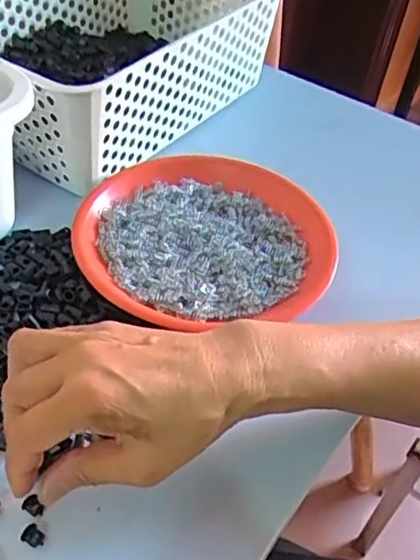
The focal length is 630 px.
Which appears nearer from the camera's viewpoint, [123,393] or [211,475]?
[123,393]

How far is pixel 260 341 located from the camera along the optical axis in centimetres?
33.5

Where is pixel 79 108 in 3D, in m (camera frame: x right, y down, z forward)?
(-0.095, -0.125, 0.455)

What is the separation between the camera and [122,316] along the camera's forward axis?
16.65 inches

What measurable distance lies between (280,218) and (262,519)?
0.245m

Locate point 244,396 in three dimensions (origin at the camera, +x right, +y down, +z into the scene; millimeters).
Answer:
(17, 59, 316)

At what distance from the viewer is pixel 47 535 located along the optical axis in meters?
0.326

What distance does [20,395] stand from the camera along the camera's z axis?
0.320 meters

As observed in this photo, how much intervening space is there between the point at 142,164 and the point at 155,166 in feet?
0.039

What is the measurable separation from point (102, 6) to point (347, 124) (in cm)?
29.0

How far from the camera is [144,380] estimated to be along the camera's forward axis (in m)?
0.302

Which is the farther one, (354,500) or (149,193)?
(354,500)

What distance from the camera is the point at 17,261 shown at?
46.5 centimetres

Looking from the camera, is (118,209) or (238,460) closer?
(238,460)

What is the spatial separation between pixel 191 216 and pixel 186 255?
0.142 feet

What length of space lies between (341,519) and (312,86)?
2.390 feet

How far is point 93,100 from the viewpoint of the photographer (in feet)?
1.480

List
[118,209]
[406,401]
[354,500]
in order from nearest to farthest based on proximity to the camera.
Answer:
[406,401]
[118,209]
[354,500]

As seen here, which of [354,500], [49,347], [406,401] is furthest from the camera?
[354,500]

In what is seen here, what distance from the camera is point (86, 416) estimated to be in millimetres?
293

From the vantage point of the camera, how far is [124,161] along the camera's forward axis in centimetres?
53.3

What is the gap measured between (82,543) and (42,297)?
0.569ft

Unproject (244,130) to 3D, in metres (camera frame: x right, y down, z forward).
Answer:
(0.036, -0.159, 0.671)
